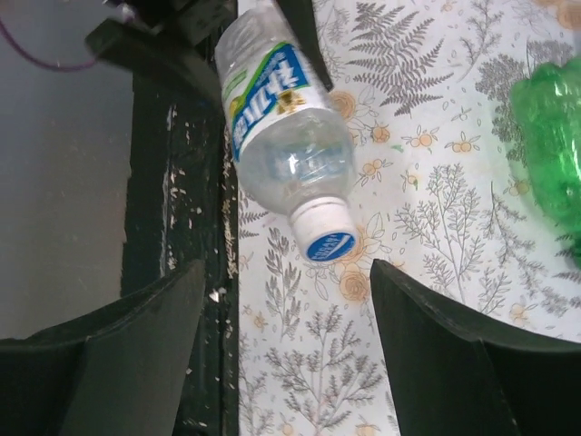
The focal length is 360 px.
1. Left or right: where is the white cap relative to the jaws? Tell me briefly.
Right for the white cap.
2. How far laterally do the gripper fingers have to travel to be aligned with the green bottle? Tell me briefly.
For the green bottle: 19.5 cm right.
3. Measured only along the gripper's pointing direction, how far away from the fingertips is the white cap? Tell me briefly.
Looks like 2.7 cm.
